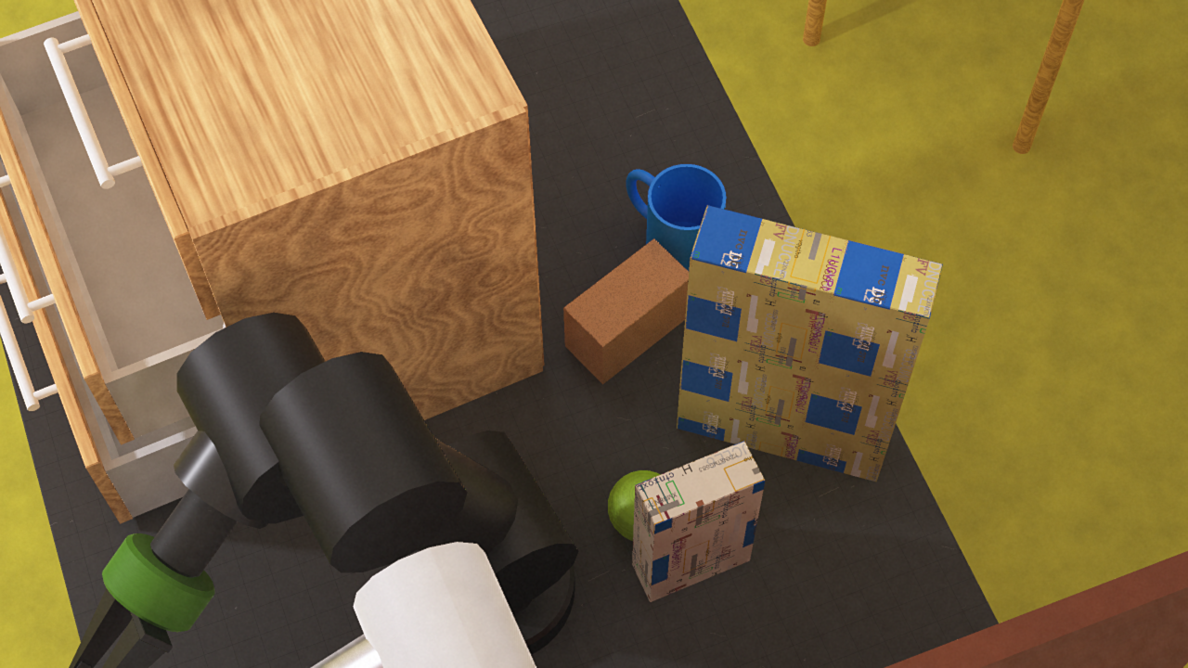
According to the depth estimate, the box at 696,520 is 1.49 m from the camera.
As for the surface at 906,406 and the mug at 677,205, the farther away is the surface at 906,406.
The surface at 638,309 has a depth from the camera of 1.67 m.
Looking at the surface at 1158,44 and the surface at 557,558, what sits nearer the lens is the surface at 557,558.
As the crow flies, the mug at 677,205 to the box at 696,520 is 0.39 m.
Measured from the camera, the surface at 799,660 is 1.59 m away.
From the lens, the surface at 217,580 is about 1.63 m away.
